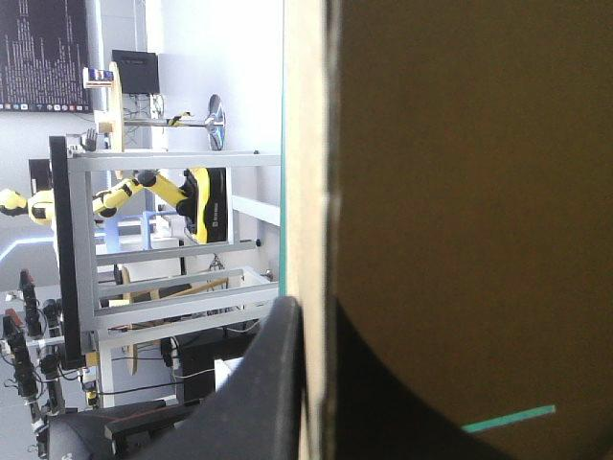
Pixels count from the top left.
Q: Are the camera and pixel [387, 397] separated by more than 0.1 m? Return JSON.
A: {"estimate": false}
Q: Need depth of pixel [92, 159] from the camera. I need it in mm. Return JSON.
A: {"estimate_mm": 1044}
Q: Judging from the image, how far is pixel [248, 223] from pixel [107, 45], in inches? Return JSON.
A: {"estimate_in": 54.7}
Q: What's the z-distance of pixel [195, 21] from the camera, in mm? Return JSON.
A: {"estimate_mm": 2218}
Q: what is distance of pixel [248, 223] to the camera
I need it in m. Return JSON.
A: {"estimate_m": 1.852}
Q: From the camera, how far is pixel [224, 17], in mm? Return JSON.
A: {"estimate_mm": 1939}
